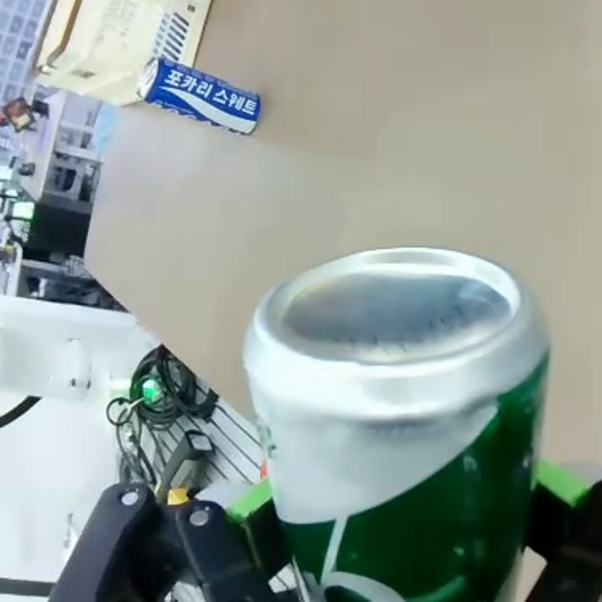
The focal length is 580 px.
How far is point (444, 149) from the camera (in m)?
0.382
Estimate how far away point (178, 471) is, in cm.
81.1
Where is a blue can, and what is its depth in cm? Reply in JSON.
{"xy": [187, 91], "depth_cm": 54.5}
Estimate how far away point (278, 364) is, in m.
0.083
